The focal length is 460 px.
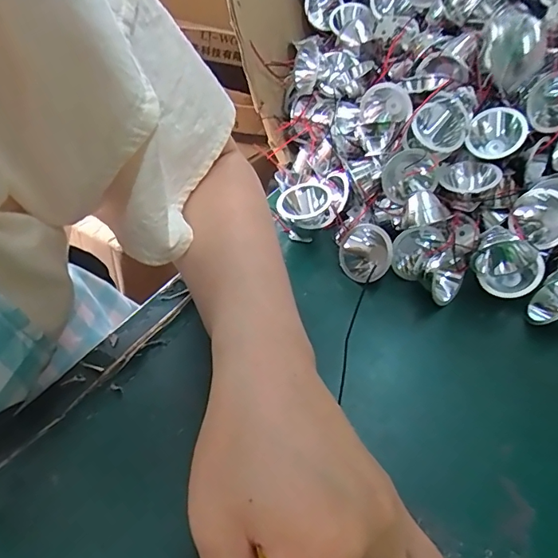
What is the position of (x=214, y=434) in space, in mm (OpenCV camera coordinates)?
(-23, 55, 161)

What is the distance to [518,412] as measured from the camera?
0.30 meters

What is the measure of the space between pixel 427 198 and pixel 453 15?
0.614 feet

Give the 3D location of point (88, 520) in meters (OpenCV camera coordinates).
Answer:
(-0.093, 0.118, 0.221)

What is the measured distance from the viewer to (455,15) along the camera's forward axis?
41.3 centimetres

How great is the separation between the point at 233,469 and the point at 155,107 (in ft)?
0.47

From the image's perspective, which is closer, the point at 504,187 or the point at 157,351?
the point at 157,351

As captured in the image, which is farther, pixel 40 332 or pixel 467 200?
pixel 467 200

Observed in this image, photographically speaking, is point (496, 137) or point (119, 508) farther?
point (496, 137)

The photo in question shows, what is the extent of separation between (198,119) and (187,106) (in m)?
0.01

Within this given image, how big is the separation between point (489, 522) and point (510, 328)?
151 millimetres

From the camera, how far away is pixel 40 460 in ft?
0.79

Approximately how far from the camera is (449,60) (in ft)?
1.33

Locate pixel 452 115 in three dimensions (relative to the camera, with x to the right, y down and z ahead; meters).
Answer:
(0.134, -0.127, 0.365)

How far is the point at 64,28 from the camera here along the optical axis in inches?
6.13

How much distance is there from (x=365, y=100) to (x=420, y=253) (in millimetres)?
140

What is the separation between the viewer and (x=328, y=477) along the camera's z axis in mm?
145

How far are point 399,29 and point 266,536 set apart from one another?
43.9 centimetres

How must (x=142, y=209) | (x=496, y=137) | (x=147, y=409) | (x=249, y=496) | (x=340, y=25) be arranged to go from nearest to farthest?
(x=249, y=496)
(x=142, y=209)
(x=147, y=409)
(x=496, y=137)
(x=340, y=25)

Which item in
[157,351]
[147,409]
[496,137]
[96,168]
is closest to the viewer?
[96,168]

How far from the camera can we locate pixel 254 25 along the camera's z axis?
42.3cm

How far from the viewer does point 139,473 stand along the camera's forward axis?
0.781 ft

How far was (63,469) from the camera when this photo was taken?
23.6 centimetres
